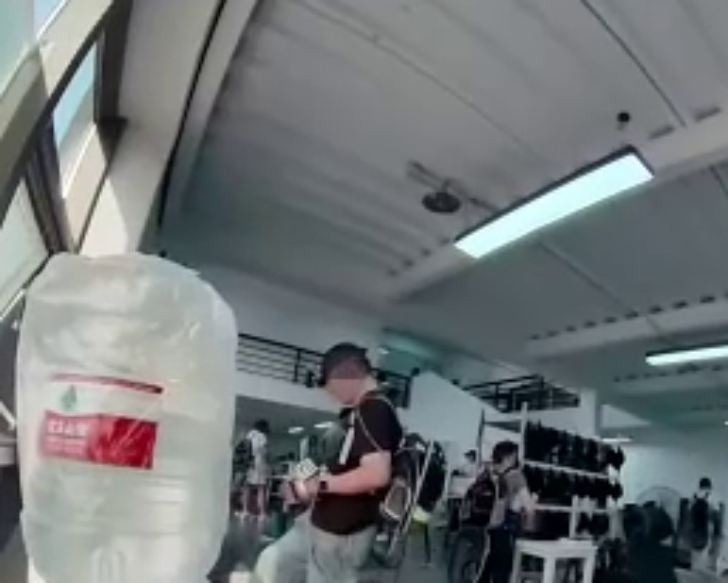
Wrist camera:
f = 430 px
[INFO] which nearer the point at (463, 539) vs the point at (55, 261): the point at (55, 261)
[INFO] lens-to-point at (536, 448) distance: 3.61m
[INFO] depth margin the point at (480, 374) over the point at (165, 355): 4.24m
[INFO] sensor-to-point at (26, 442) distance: 0.45m
